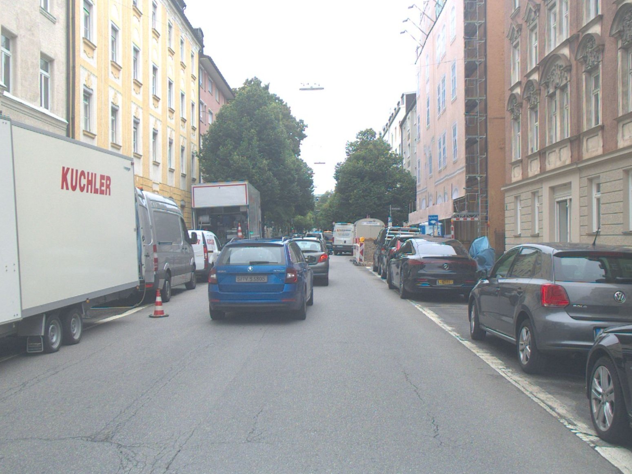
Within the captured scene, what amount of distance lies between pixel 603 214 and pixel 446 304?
29.6ft

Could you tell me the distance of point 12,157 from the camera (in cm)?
745

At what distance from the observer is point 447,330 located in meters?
10.9

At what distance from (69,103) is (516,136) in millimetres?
20284

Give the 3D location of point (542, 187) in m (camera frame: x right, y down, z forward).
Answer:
(9.43, -1.95, 27.76)

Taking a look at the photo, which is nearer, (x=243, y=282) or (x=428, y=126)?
(x=243, y=282)

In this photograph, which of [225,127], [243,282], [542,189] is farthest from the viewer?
[225,127]

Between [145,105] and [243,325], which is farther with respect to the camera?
[145,105]

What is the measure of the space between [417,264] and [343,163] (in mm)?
49807

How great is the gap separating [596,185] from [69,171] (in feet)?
61.7

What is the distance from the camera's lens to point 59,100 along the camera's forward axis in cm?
2543

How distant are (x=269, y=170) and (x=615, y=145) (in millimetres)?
30223

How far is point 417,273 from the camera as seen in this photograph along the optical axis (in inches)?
632

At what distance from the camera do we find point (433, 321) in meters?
12.1

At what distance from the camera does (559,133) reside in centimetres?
2549

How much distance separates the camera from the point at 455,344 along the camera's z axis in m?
9.48

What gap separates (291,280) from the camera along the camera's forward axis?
36.2ft

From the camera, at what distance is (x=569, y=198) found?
25.1m

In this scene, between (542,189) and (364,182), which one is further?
(364,182)

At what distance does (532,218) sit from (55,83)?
2048 centimetres

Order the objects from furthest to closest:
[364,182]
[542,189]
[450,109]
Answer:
[364,182] → [450,109] → [542,189]

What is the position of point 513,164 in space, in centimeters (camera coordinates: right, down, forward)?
(943, -333, 3184)

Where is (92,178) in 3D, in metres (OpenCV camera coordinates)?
(-3.48, -0.88, 10.13)
